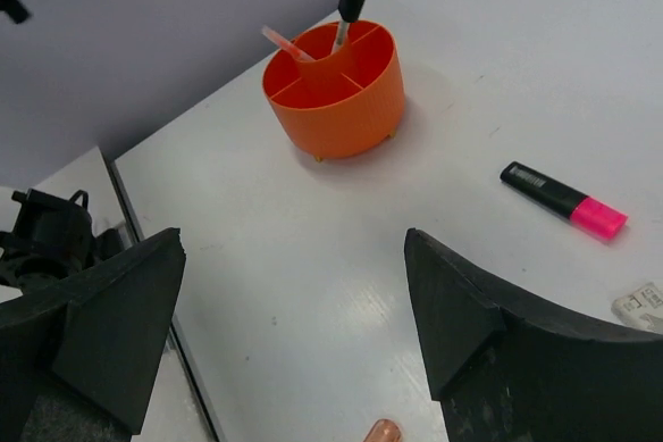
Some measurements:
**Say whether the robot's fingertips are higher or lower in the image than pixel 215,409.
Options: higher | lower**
higher

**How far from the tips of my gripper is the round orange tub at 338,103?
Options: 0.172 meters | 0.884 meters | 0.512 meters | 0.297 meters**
0.297 meters

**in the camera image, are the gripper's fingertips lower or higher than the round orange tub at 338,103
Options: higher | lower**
lower

